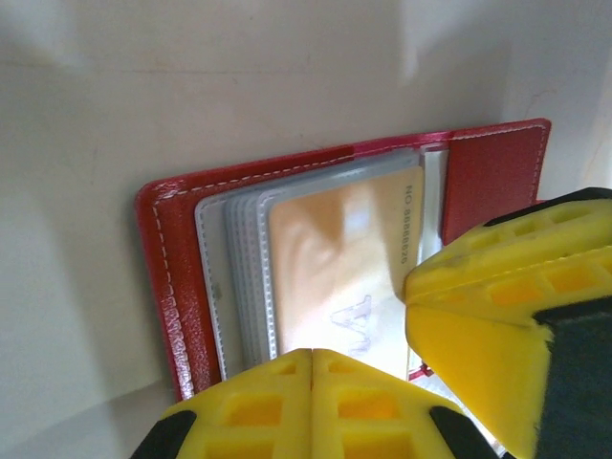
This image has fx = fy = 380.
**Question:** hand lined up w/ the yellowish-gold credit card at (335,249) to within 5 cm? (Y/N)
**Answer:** Y

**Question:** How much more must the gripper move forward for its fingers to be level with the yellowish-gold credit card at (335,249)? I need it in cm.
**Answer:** The yellowish-gold credit card at (335,249) lies ahead of the gripper tips, along the gripper axis, by 1.5 cm.

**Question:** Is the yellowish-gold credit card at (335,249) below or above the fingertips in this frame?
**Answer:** In the frame, the yellowish-gold credit card at (335,249) is above the fingertips.

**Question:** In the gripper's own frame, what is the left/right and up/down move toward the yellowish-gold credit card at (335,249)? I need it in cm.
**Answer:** Aligning the claw with the yellowish-gold credit card at (335,249) in gripper coordinates takes 0.6 cm right and 2.6 cm up.

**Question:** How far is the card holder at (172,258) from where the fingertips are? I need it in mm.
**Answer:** The separation between the fingertips and the card holder at (172,258) measures 44 mm.

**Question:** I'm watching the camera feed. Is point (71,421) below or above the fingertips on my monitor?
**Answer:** Point (71,421) appears below the fingertips in the picture.

